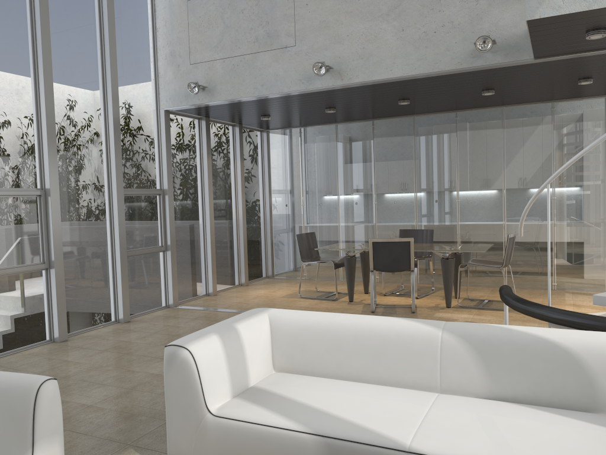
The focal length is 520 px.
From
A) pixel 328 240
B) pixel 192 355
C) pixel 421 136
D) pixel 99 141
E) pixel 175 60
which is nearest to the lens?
pixel 192 355

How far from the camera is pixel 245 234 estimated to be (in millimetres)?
8837

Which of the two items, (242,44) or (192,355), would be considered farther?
(242,44)

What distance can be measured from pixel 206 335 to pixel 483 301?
494 cm

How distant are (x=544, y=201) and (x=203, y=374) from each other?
640 cm

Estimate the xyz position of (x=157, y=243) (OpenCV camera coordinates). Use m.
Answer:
(-1.96, 0.22, 7.08)

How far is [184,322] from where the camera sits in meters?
6.28

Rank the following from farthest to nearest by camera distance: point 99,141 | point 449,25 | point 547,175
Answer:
point 547,175
point 99,141
point 449,25

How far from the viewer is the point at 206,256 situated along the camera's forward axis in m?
7.99

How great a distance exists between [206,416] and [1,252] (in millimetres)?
3550

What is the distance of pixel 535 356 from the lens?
260 centimetres

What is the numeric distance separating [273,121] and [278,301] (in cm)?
298

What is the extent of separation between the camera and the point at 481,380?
270cm

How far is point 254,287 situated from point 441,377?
20.1 feet

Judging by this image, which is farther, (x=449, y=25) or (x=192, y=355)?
(x=449, y=25)

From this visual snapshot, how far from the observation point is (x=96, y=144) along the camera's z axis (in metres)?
6.16

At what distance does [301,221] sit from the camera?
9.29 metres

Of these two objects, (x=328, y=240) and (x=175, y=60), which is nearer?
(x=175, y=60)

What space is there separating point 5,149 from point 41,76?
0.86 metres

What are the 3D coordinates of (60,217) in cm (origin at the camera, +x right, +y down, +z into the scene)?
(-258, -10, 556)

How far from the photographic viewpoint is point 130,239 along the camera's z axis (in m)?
6.63

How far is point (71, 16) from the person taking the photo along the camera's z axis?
5848 mm

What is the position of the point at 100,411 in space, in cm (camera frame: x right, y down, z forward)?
(-141, 128, 365)
